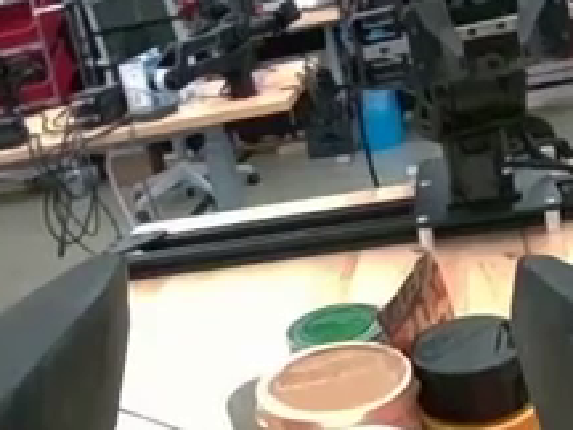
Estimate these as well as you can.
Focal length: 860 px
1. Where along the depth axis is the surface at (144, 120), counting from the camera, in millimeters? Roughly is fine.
around 2179 mm
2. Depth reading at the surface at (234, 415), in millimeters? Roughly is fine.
around 381 mm
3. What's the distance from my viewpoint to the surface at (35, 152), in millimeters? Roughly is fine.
around 2214 mm
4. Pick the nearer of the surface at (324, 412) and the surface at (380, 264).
the surface at (324, 412)
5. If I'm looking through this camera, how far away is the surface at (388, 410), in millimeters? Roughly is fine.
around 304 mm
